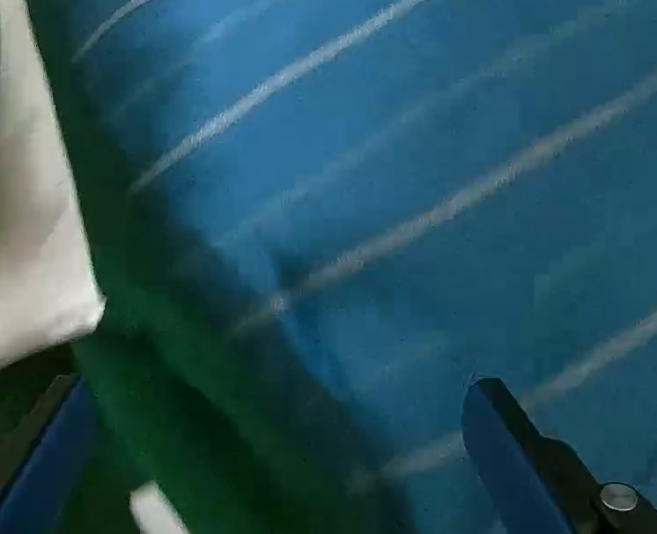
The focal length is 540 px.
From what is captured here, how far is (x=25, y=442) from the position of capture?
0.081 meters

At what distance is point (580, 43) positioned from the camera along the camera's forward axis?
5.82 inches

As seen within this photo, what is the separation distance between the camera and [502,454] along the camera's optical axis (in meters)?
0.095

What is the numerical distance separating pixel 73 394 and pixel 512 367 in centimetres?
11.6

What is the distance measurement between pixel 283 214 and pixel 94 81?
0.327 feet

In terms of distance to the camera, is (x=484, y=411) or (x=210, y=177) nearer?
(x=484, y=411)

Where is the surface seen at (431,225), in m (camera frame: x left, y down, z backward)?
(-0.031, -0.012, -0.156)

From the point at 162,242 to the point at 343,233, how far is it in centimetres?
6.2

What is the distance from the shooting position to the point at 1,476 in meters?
0.072

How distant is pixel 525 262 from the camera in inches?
5.88

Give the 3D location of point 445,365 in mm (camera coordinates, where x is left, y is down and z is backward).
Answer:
(-34, 29, -153)

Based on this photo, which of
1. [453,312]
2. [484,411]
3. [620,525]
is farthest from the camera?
[453,312]

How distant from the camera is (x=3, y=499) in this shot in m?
0.068

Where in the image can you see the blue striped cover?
[502,125]

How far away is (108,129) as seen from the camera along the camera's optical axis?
0.187 metres

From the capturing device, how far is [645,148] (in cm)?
14.2

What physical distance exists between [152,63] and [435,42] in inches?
4.08
